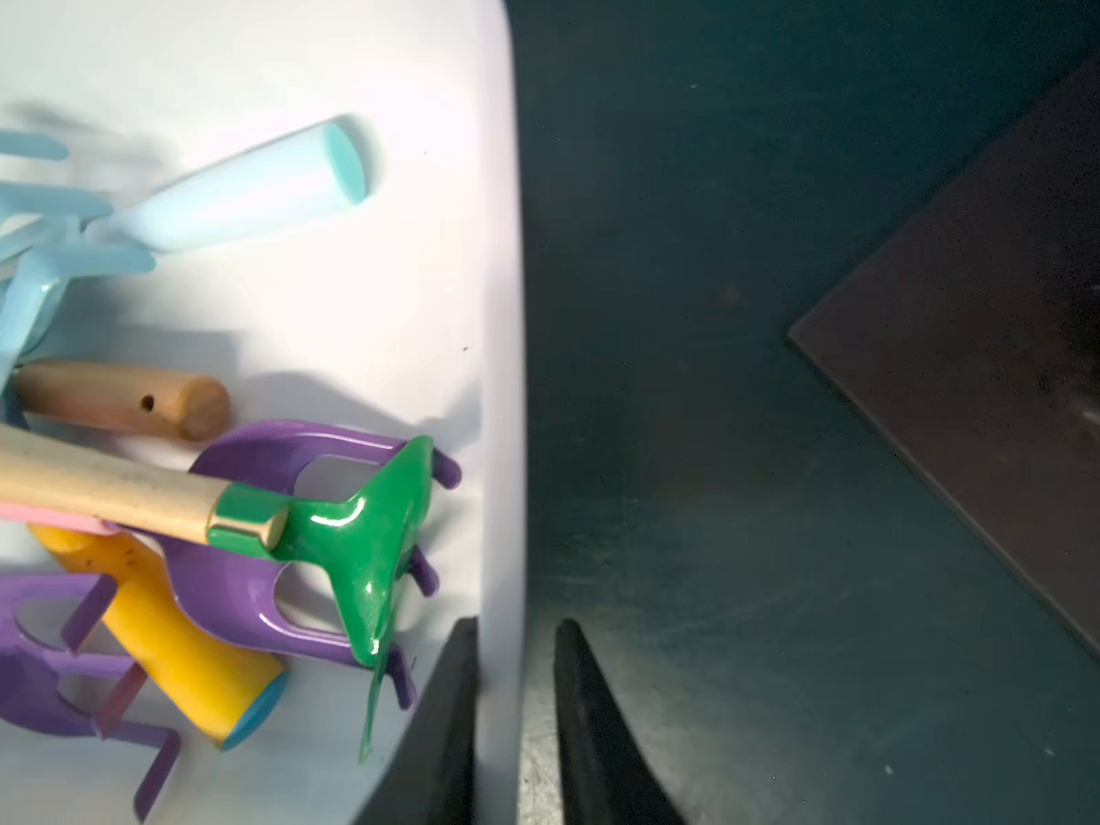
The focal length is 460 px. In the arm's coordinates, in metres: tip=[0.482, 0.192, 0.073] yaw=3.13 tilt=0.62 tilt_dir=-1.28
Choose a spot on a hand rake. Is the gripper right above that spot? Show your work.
Hand rake: at (374, 529)
Going straight down, the gripper lands at: (506, 658)
Offset right in the image ≈ -0.035 m
Offset up in the image ≈ 0.022 m
Image right, in the arm's axes = (cos(yaw), sin(yaw)) = (cos(3.13), sin(3.13)) = (-1.000, 0.012)
Image up, in the arm's axes = (-sin(yaw), cos(yaw)) = (-0.012, -1.000)
Move = offset right × image right + offset up × image up = -0.035 × (-1.000, 0.012) + 0.022 × (-0.012, -1.000) = (0.035, -0.022) m
New position = tip + move = (0.482, 0.192) + (0.035, -0.022) = (0.517, 0.170) m
Length of the move = √(0.035² + (-0.022)²) = 0.041 m
Lined up (within 0.02 m)? 0.041 ≥ 0.02, so no
